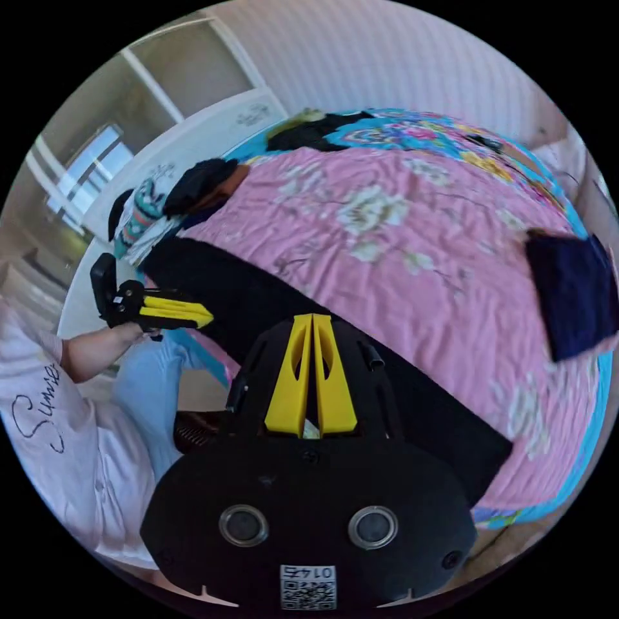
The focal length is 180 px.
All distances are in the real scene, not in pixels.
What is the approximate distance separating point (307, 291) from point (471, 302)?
288 mm

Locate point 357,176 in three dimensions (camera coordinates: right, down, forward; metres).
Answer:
(0.135, -0.407, 0.425)

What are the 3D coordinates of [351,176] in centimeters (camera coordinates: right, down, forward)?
(11.9, -40.8, 43.2)

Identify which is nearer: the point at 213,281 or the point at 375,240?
the point at 375,240

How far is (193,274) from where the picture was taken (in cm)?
44.7

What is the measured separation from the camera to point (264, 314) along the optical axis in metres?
0.334

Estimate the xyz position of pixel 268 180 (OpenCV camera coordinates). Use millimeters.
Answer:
(-158, -502, 552)

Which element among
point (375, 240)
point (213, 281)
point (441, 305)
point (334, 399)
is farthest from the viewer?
point (213, 281)

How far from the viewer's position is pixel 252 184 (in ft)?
1.934

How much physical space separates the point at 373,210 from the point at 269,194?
0.358m

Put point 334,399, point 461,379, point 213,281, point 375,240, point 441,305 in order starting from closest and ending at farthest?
point 334,399
point 461,379
point 441,305
point 375,240
point 213,281

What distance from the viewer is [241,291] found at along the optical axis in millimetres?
371

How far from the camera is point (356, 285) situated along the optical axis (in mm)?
300

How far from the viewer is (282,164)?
593mm

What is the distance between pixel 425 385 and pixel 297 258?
33.0 cm

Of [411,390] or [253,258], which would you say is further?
[253,258]

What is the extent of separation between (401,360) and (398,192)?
15.78 inches

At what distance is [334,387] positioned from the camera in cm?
7.3

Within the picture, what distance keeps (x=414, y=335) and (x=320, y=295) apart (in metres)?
0.171

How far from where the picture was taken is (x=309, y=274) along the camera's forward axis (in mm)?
348

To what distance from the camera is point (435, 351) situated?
0.727ft

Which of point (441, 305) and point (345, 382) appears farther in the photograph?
point (441, 305)

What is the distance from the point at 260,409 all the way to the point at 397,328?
24.1 cm
